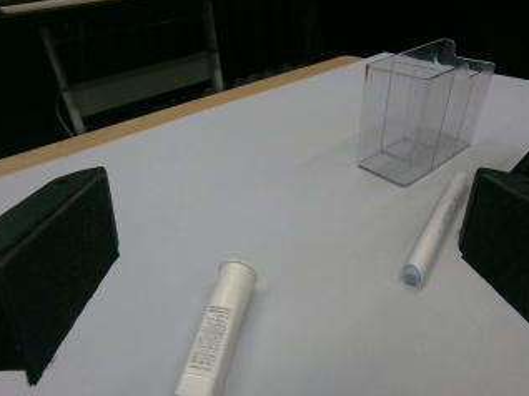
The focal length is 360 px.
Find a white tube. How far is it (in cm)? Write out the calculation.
Position in the image: (213, 361)
Opposite edges: (200, 325), (235, 338)
Span in the image = sqrt((235 - 200)^2 + (338 - 325)^2) = 37 px
Real span ≈ 2.1 cm
Distance from the camera = focal length * real span / span in the image = 360 * 2.1 / 37 = 20.4 cm
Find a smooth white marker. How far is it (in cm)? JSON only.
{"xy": [421, 258], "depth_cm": 24.8}
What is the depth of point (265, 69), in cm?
275.9
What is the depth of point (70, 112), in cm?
160.9
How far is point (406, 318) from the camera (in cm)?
22.4
